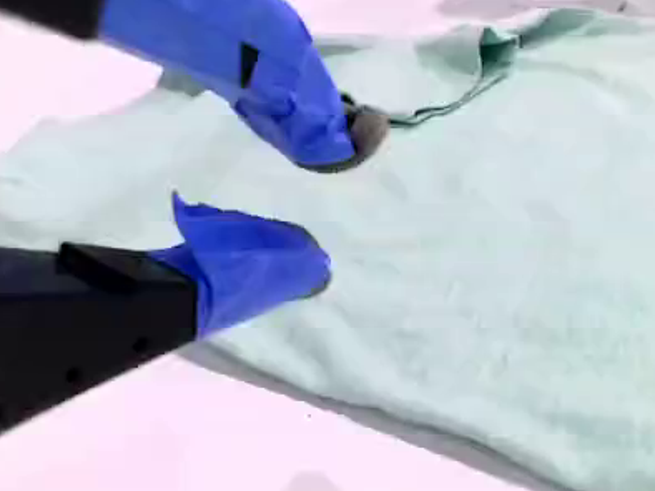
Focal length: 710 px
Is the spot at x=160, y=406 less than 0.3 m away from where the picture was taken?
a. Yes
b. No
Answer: a.
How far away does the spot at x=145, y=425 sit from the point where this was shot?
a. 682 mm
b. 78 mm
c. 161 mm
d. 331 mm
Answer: c.
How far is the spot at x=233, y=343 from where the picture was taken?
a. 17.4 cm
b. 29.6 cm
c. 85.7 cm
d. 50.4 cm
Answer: a.
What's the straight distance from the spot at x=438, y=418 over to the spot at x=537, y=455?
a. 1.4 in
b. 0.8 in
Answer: b.
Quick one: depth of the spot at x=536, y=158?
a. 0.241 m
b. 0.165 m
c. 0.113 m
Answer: a.
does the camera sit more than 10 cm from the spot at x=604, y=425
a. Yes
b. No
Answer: a.
